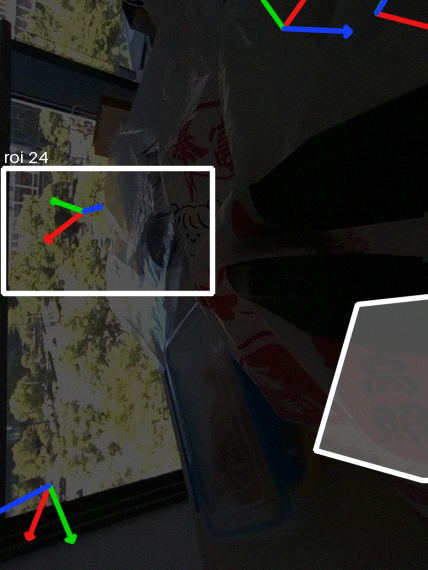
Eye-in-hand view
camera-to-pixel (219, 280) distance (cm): 10
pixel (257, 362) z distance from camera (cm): 14
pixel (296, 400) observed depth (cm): 15
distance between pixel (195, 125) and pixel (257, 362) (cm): 9
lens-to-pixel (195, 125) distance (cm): 13
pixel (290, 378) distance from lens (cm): 14
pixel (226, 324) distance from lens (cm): 13
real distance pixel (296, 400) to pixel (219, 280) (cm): 8
